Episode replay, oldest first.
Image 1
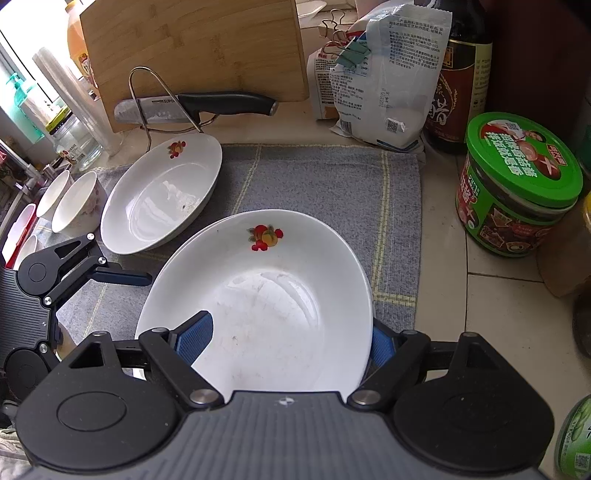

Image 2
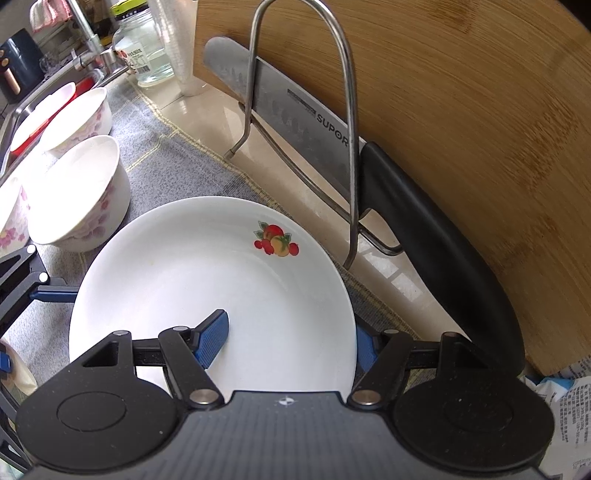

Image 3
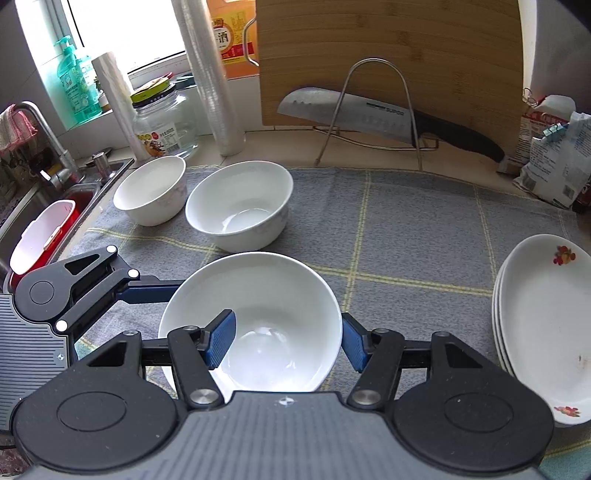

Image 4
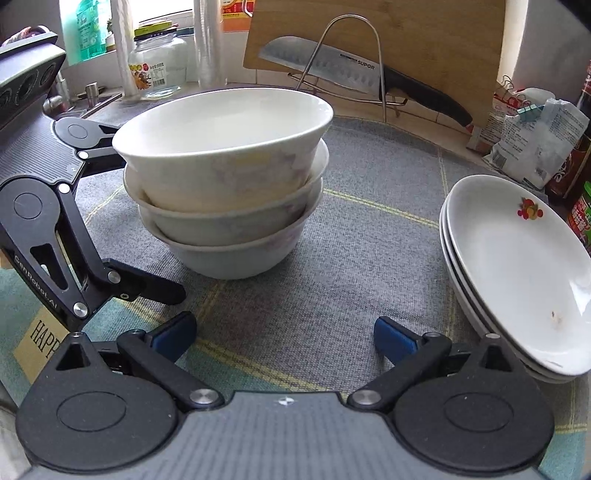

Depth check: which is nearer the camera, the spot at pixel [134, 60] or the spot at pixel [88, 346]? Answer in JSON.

{"result": "spot at pixel [88, 346]"}

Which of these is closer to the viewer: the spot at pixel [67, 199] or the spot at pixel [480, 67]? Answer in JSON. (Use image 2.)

{"result": "spot at pixel [480, 67]"}

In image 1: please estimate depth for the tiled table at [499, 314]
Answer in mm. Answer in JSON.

{"result_mm": 159}

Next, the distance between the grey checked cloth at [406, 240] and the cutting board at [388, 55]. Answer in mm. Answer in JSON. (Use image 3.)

{"result_mm": 223}

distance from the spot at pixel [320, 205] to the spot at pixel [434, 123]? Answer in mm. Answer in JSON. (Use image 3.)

{"result_mm": 173}

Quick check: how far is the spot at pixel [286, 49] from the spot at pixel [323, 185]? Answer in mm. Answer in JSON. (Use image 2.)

{"result_mm": 102}

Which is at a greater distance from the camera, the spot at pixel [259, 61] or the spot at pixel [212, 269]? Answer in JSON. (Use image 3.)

{"result": "spot at pixel [259, 61]"}

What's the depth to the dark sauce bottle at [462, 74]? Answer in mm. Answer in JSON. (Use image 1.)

{"result_mm": 159}

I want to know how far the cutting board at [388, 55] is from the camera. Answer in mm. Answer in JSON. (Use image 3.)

{"result_mm": 251}

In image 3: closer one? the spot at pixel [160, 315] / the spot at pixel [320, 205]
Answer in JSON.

{"result": "spot at pixel [160, 315]"}

